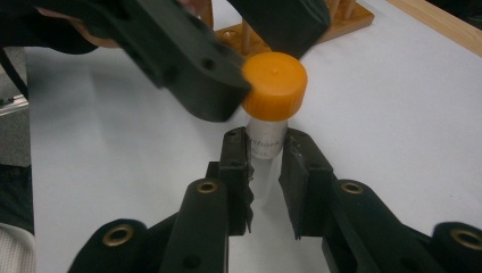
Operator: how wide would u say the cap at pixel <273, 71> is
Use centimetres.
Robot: 1.8
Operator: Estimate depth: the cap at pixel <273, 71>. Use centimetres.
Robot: 8.1
